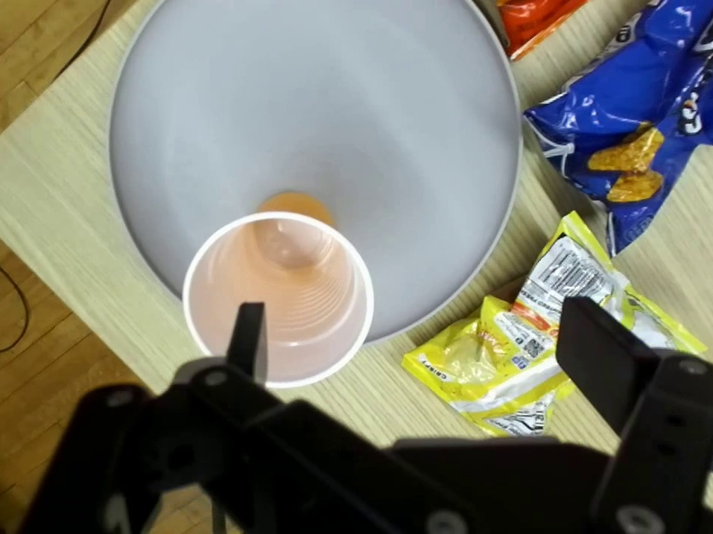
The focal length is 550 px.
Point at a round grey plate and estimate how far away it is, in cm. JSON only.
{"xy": [337, 99], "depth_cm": 34.8}
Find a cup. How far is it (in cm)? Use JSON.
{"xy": [277, 259], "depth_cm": 37.9}
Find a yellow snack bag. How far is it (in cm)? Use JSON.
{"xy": [486, 365], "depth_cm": 36.0}
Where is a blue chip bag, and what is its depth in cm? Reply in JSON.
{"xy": [678, 89], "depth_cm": 29.4}
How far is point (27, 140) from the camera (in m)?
0.36
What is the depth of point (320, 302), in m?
0.35
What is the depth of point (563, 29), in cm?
33.5
